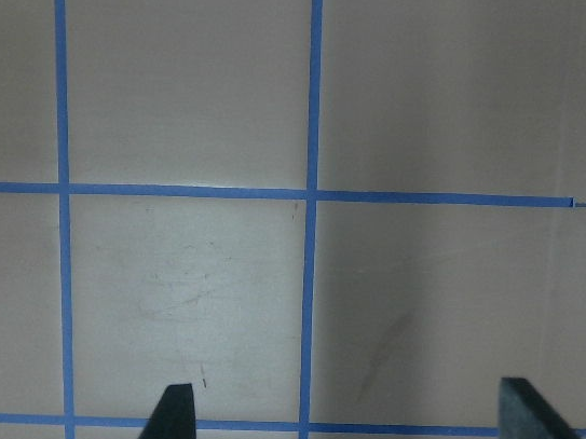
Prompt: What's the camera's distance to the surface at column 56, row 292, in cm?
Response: about 49.9 centimeters

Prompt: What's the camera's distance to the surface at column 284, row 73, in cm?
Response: about 46.5 centimeters

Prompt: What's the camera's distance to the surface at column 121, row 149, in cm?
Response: about 47.8 centimeters

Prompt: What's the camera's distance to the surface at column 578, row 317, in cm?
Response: about 48.8 centimeters

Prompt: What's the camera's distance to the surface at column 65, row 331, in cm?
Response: about 50.4 centimeters

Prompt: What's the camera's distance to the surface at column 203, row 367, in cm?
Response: about 50.5 centimeters

